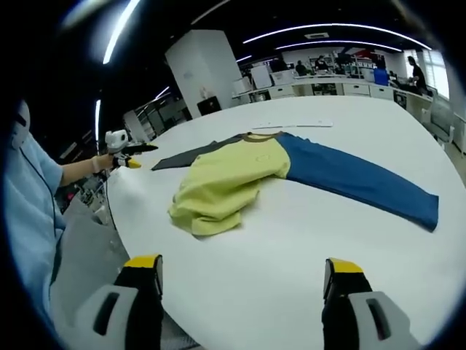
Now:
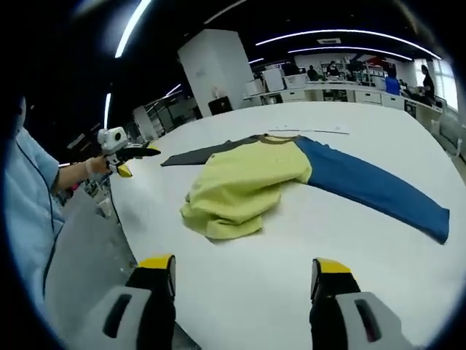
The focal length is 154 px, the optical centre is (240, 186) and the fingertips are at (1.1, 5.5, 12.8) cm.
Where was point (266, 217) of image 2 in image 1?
[245, 213]
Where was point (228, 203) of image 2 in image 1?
[209, 202]
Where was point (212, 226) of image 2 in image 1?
[196, 223]
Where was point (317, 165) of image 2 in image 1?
[296, 159]
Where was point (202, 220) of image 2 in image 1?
[187, 219]
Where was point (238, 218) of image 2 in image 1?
[218, 215]
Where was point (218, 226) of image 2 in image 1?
[201, 223]
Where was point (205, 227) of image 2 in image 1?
[190, 225]
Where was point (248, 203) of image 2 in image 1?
[227, 201]
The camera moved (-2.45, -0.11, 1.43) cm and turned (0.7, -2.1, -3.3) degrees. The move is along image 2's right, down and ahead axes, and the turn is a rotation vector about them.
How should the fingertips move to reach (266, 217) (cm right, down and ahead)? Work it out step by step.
Same point in image 1: (245, 213)
Lens distortion: small
Corrected for the turn = (245, 213) rotated by (-0.7, 2.1, 3.3) degrees = (249, 215)
Disparity in x = 249 - 266 = -17 px
Pixels from centre = 249 - 240 = 9 px
Depth = (focal length * move right - pixels from centre * move ahead) / disparity = (154 * (-2.45) - 9 * 1.43) / (-17) = (-377.3 - 12.87) / (-17) = -390.17 / (-17) = 23.0 cm
Right of the camera = (x - centre x) * depth / focal length = (266 - 240) * 23.0 / 154 = 3.9 cm
Down from the camera = (y - centre y) * depth / focal length = (217 - 186) * 23.0 / 154 = 4.6 cm
Offset = (right, down, depth) - fingertips = (3.9, 4.6, 23.0) - (1.1, 5.5, 12.8) = (2.8, -0.9, 10.2) cm
Between the fingers? no
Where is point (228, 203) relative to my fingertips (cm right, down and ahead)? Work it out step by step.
Same point in image 1: (209, 202)
Lens distortion: too large to triangulate
Estimated depth ~ 23.5 cm
Right of the camera = (x - centre x) * depth / focal length = (228 - 240) * 23.5 / 154 = -1.8 cm
Down from the camera = (y - centre y) * depth / focal length = (203 - 186) * 23.5 / 154 = 2.6 cm
Offset = (right, down, depth) - fingertips = (-1.8, 2.6, 23.5) - (1.1, 5.5, 12.8) = (-2.9, -2.9, 10.7) cm
Between the fingers? no
